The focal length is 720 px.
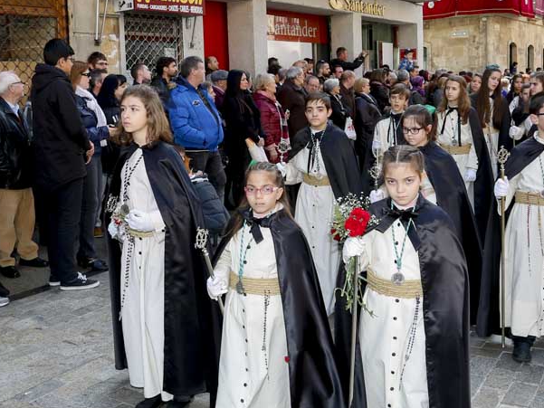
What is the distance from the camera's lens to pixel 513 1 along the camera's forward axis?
86.1 ft

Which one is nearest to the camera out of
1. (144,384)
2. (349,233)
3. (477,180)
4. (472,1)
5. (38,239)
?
(349,233)

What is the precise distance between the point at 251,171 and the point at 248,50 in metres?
9.74

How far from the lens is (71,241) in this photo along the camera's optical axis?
6.92m

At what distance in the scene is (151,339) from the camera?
4.36 metres

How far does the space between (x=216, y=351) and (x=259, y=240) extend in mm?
813

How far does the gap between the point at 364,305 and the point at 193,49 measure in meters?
8.83

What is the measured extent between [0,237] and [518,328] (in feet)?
16.3

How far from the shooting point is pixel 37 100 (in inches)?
259

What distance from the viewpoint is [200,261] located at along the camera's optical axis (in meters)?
4.35

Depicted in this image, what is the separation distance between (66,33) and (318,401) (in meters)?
7.56

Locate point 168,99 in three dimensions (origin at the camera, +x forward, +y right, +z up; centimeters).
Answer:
(735, -107, 109)

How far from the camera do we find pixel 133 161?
14.8 ft

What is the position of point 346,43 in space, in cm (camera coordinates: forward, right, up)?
(1656, 173, 376)

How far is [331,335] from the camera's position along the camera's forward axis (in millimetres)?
4077

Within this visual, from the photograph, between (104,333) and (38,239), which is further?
(38,239)

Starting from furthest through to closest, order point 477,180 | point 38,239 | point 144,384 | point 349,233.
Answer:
point 38,239 > point 477,180 > point 144,384 > point 349,233

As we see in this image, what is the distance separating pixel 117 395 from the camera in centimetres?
462

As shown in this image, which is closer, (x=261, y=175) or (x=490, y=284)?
(x=261, y=175)

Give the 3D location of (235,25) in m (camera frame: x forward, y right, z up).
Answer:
(13.28, -0.68, 3.37)

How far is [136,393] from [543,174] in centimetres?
322

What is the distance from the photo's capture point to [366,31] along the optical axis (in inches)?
725

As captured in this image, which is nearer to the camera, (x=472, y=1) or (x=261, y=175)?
(x=261, y=175)
